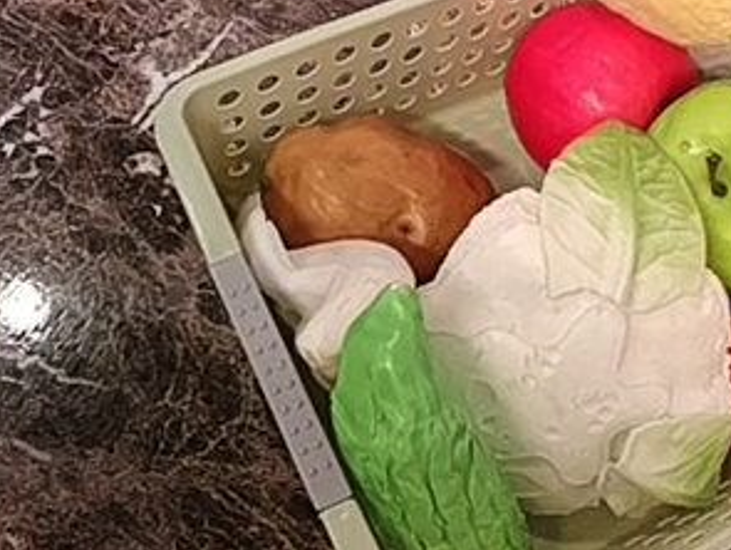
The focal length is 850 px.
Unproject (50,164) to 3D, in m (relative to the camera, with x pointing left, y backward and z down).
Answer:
(0.135, -0.348, -0.049)

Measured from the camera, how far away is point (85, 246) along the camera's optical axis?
1.103ft

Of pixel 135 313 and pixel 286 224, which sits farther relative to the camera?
pixel 135 313

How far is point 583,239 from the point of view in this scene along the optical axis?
0.245m

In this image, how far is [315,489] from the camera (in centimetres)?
23.0

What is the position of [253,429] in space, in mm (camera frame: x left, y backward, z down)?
(42, -316, 59)

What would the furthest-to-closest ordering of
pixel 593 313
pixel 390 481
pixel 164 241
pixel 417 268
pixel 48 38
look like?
pixel 48 38, pixel 164 241, pixel 417 268, pixel 593 313, pixel 390 481

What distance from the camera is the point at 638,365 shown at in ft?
0.824

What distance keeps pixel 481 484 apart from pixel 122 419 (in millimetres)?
148

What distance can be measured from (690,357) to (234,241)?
0.475ft

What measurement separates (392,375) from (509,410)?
59 mm

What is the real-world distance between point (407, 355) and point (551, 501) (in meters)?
0.097

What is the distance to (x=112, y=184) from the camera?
347mm

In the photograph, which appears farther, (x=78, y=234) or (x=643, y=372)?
(x=78, y=234)

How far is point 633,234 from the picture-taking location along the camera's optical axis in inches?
9.50

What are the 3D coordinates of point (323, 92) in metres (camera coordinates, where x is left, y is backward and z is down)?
(0.014, -0.310, -0.067)

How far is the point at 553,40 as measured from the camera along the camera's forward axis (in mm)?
311

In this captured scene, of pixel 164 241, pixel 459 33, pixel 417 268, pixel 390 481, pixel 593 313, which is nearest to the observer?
pixel 390 481

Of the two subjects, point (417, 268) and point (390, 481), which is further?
point (417, 268)

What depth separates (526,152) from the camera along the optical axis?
13.38 inches

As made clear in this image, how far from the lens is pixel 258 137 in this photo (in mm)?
314

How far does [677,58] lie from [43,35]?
280mm
